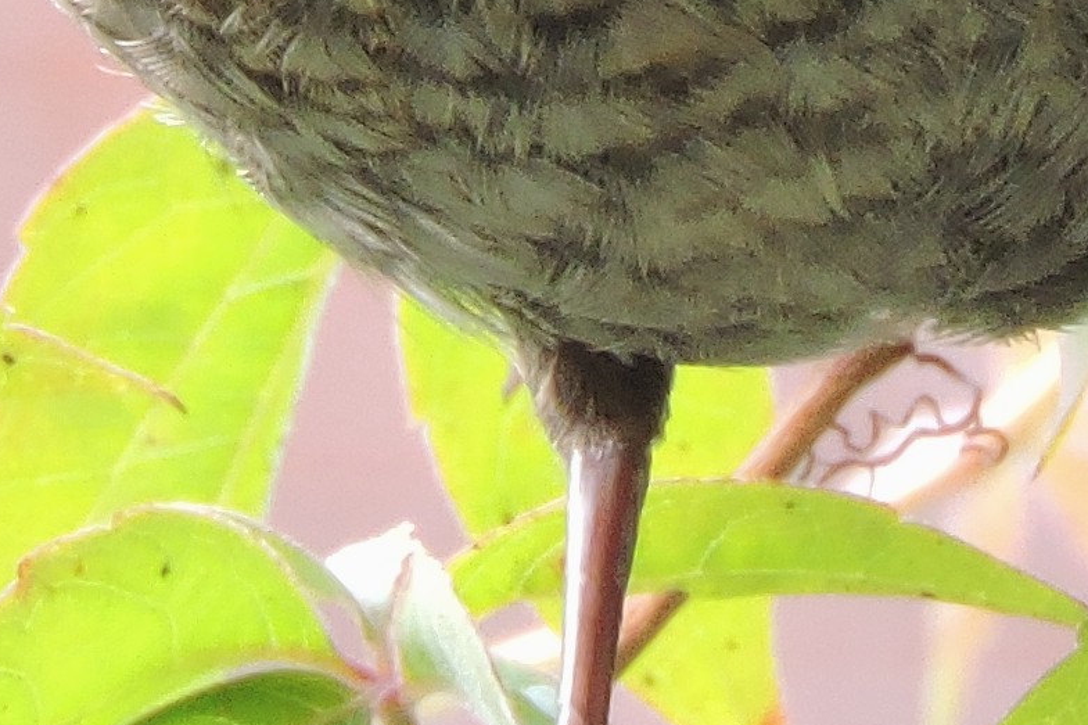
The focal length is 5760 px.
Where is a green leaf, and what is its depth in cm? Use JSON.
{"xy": [764, 557], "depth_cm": 31.7}
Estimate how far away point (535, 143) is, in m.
0.303
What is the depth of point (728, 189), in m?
0.305
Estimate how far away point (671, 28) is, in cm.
29.6
